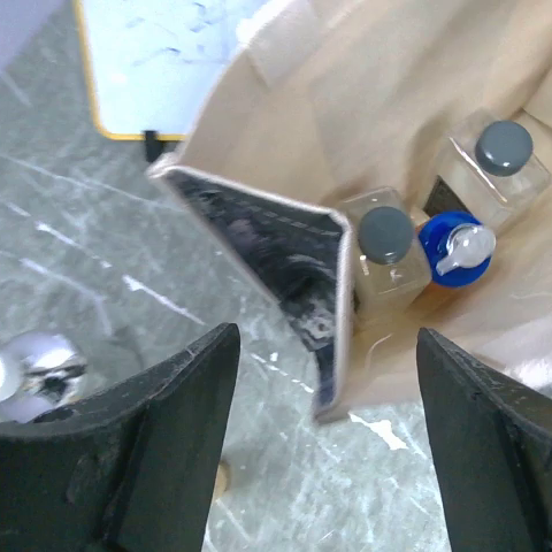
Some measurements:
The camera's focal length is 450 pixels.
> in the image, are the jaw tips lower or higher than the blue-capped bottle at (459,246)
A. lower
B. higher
A. lower
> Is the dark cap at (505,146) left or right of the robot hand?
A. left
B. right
B. right
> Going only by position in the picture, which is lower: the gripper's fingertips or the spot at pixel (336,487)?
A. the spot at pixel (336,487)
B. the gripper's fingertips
A. the spot at pixel (336,487)
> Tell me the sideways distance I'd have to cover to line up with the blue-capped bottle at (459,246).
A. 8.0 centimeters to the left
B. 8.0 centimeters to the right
B. 8.0 centimeters to the right
